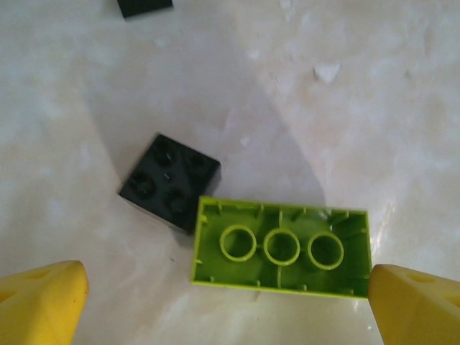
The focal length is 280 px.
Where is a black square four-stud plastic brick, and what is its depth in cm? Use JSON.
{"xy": [170, 182], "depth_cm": 11.4}
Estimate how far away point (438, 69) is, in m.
0.157
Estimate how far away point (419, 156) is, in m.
0.138
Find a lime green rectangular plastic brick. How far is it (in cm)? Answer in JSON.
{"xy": [280, 248], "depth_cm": 11.2}
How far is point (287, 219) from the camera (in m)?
0.116
